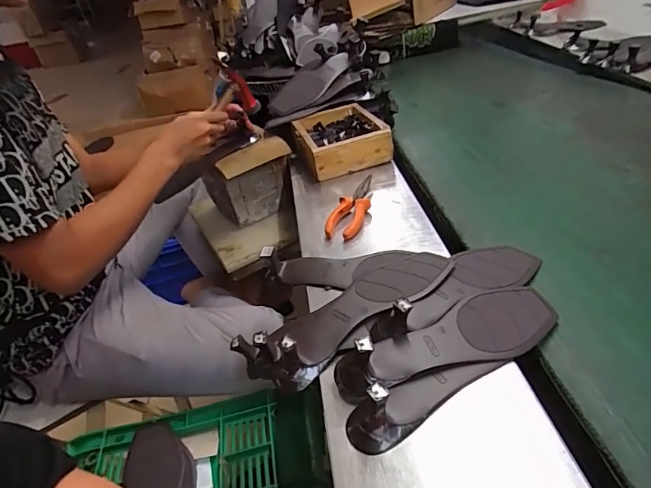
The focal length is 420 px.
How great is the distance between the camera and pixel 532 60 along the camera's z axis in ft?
4.087

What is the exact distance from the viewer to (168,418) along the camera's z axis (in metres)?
0.679

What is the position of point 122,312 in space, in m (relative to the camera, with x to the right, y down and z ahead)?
(-0.335, 0.113, 0.697)

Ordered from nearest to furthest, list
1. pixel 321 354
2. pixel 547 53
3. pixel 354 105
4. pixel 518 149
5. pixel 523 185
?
pixel 321 354
pixel 523 185
pixel 518 149
pixel 354 105
pixel 547 53

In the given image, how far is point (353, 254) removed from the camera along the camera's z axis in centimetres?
59.3

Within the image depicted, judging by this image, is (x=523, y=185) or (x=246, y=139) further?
(x=246, y=139)

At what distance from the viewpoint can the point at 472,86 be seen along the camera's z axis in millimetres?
1149

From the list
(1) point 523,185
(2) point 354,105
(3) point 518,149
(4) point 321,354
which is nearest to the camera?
(4) point 321,354

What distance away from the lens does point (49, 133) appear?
0.666 metres

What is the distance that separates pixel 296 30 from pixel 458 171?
65.9 centimetres

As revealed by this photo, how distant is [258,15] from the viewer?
4.028 feet

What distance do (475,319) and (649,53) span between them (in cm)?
95.3

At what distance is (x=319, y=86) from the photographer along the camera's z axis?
0.921m

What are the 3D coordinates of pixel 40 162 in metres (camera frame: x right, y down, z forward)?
(-0.402, -0.115, 0.598)

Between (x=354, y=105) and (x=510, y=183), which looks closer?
(x=510, y=183)

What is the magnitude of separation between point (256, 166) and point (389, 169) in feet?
0.853

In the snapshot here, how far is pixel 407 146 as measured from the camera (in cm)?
88.8

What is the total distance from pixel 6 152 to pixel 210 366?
1.315ft

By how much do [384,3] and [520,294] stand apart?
124.3cm

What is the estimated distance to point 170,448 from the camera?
2.126 feet

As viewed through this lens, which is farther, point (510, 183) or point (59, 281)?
point (510, 183)

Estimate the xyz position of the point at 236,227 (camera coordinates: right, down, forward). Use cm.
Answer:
(-19.0, -3.6, 90.5)

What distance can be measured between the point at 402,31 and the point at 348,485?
1491mm
